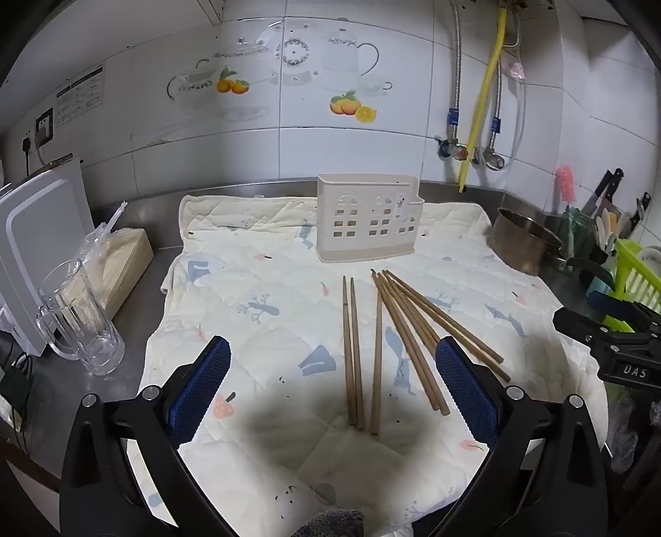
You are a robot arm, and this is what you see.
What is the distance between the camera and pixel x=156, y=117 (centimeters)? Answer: Somewhere near 35.3 cm.
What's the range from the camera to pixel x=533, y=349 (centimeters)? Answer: 27.2 cm.
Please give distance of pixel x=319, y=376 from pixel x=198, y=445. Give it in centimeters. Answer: 14.8 cm or so.
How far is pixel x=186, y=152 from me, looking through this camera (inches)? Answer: 16.4 in, roughly.
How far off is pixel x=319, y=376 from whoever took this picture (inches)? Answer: Maybe 10.0 in.
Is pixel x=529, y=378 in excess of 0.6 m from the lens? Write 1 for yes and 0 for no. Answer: 0
